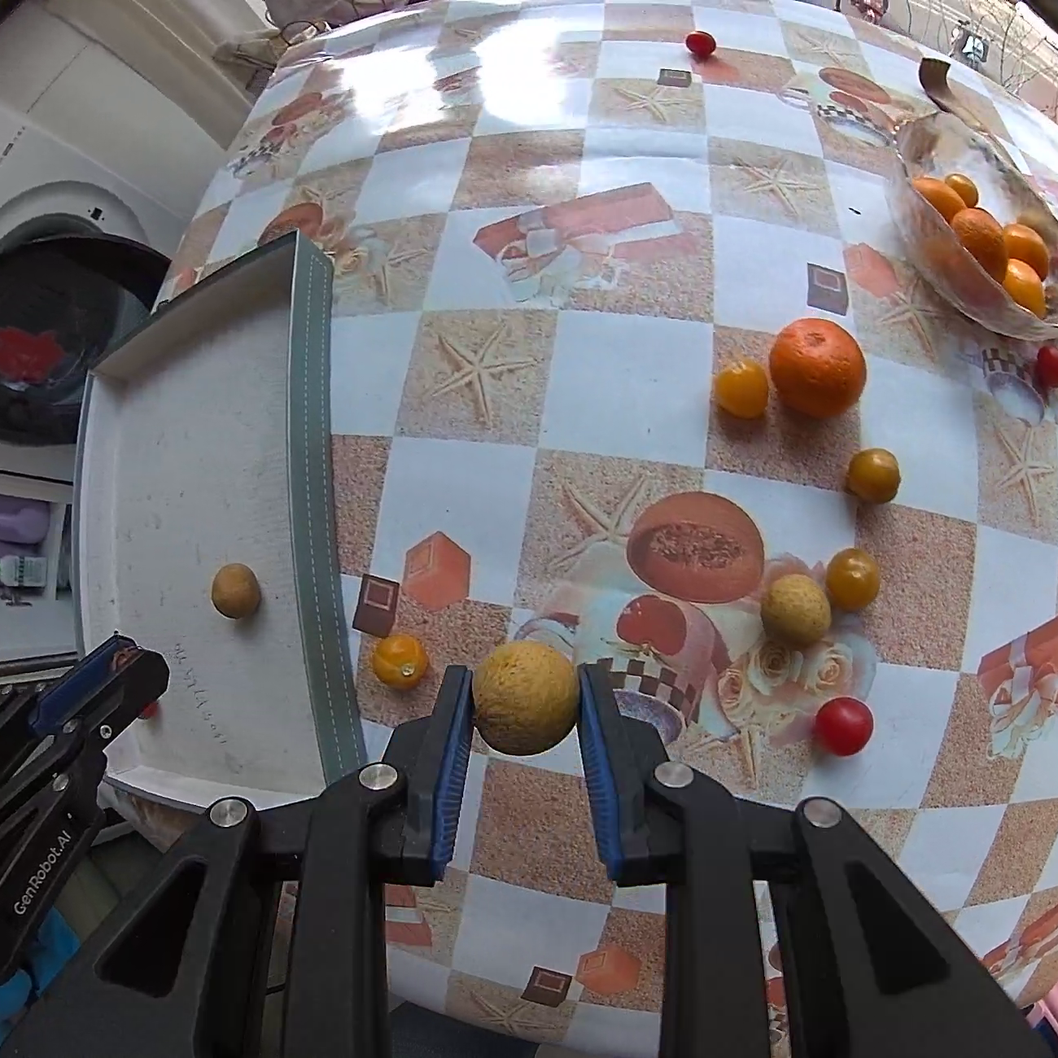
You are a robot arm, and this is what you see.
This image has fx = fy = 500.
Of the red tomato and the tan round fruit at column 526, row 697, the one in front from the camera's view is the tan round fruit.
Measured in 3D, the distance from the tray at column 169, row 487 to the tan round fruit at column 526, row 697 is 10.5 inches.
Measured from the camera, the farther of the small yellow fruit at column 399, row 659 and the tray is the tray.
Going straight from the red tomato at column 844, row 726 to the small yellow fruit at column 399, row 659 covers 6.7 inches.
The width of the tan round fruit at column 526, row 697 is 0.9 inches.
